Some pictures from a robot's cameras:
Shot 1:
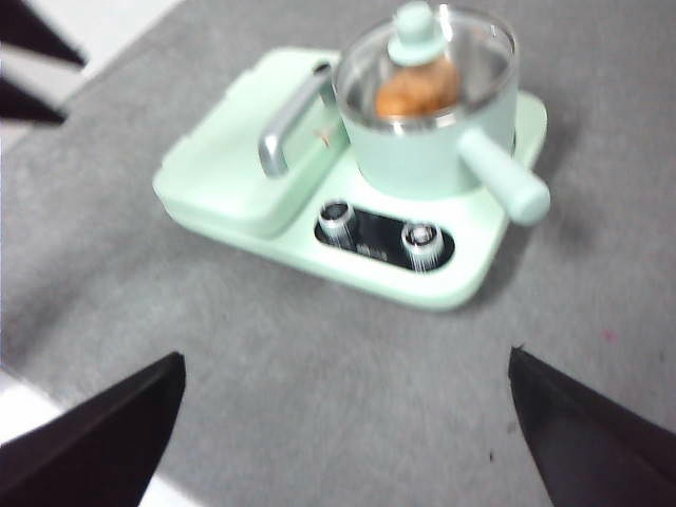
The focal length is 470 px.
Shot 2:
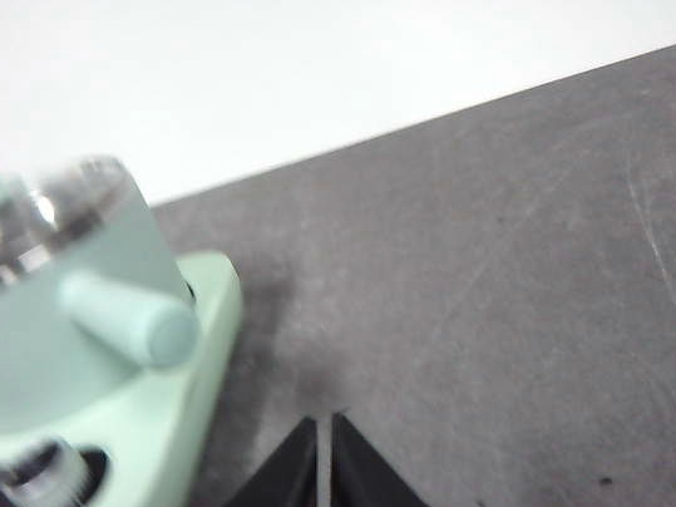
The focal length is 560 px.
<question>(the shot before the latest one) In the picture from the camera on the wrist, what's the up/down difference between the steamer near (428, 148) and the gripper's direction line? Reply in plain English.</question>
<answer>Offset is 1.1 cm up.</answer>
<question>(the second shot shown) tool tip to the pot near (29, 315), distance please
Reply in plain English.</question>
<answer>Approximately 21.2 cm.</answer>
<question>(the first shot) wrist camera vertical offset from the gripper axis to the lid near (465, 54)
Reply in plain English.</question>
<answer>Moving 8.2 cm up aligns it.</answer>
